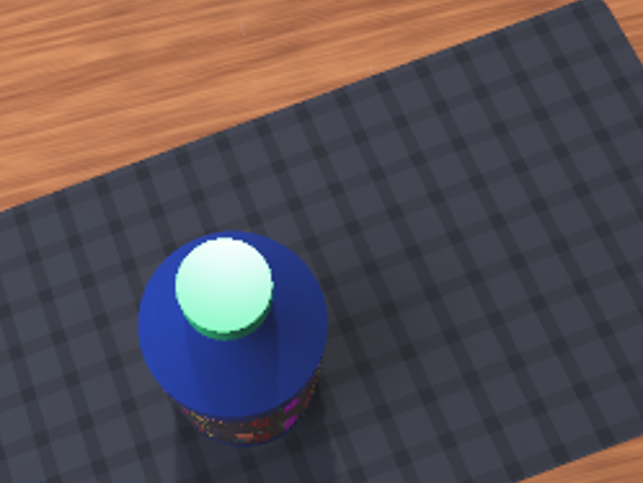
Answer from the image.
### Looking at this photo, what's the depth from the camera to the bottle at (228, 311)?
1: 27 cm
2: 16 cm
1: 27 cm

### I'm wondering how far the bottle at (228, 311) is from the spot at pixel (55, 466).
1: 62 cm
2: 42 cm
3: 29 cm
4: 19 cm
4: 19 cm

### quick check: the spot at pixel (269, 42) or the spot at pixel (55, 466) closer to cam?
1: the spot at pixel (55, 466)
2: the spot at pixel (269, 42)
1: the spot at pixel (55, 466)

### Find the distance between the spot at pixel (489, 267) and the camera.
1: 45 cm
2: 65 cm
1: 45 cm

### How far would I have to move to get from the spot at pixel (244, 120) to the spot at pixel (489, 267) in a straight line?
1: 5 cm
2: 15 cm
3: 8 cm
2: 15 cm

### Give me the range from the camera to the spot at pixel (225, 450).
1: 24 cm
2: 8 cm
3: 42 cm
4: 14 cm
3: 42 cm

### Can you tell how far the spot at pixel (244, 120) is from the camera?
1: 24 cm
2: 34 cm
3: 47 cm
3: 47 cm

